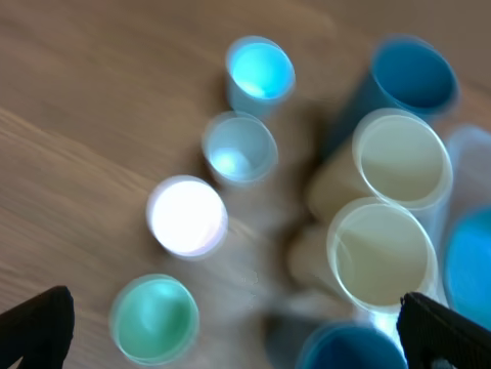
What is the depth gap between the gripper fingertips and the grey-blue cup at (408, 82), along the approach direction only?
a. 31 cm b. 18 cm
a.
Should the TCP slide left or right to align with the grey-blue cup at (408, 82)?
a. left b. right
b.
Up or down, in the image from the gripper's camera, to point the fingers at the grey-blue cup at (408, 82)?
a. down b. up
b.
